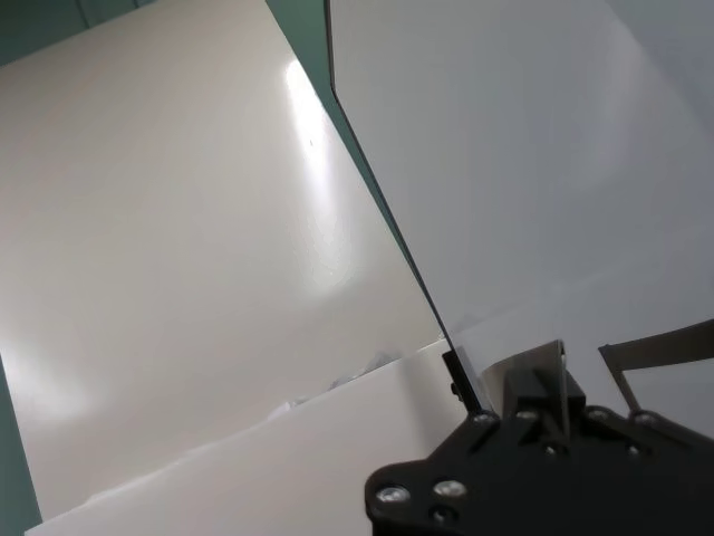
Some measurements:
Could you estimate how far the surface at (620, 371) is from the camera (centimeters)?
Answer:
About 41.0 cm
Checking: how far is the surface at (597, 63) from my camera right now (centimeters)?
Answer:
About 30.5 cm
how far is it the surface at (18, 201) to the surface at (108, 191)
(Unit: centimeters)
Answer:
About 22.0 cm
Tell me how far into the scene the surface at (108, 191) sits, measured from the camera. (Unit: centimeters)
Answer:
About 158.0 cm
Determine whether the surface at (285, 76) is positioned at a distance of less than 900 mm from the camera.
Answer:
No
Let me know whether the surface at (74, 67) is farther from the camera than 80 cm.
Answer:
Yes
